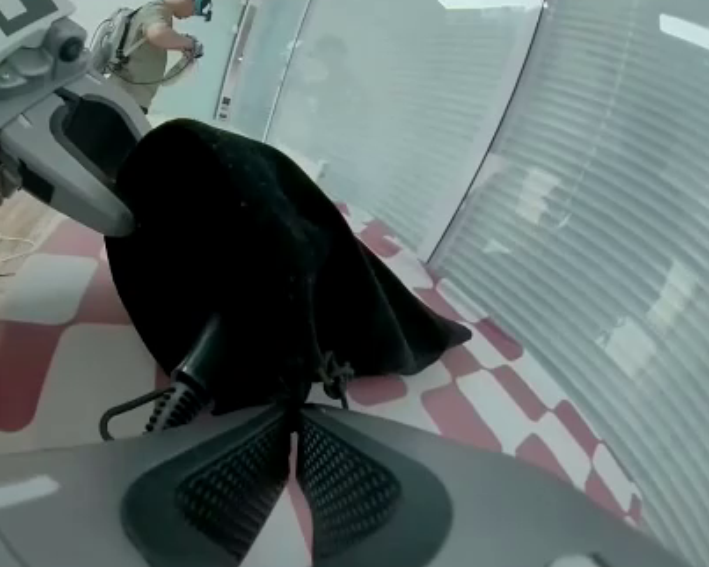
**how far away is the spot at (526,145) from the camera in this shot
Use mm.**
Estimated at 396 mm.

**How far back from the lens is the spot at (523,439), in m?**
Roughly 0.238 m.

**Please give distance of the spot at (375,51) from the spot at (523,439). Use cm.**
About 90.1 cm apart.

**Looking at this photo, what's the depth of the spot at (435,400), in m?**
Estimated at 0.237 m.

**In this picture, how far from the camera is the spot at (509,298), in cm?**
Maybe 43.6 cm.

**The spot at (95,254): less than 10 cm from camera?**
No.

